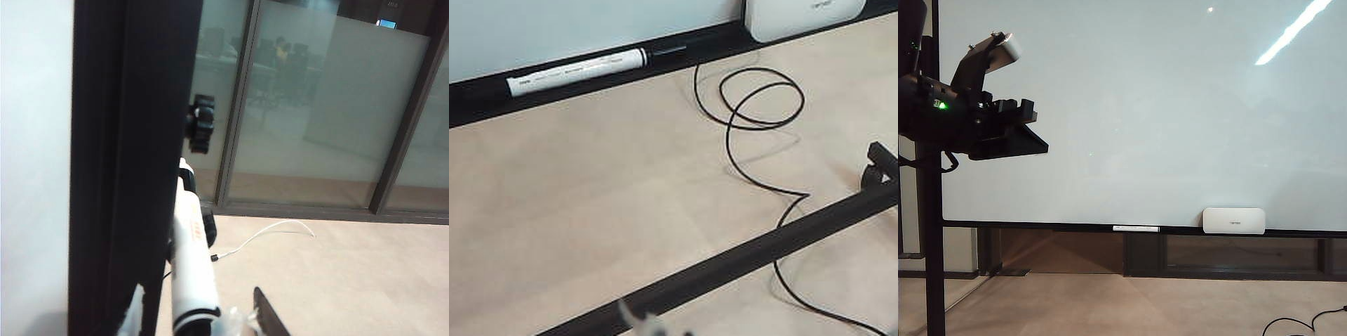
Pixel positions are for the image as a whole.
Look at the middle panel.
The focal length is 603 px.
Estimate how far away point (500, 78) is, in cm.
44.8
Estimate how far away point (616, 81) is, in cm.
48.3
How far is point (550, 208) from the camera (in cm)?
125.9
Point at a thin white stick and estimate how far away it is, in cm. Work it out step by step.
Pixel: (577, 71)
Opposite edges: (509, 88), (647, 55)
Size in pixels = √((647 − 509)² + (88 − 55)²) = 142 px
Physical size ≈ 10.9 cm
Distance from the camera = focal length × physical size / size in pixels = 603 × 10.9 / 142 = 46.3 cm
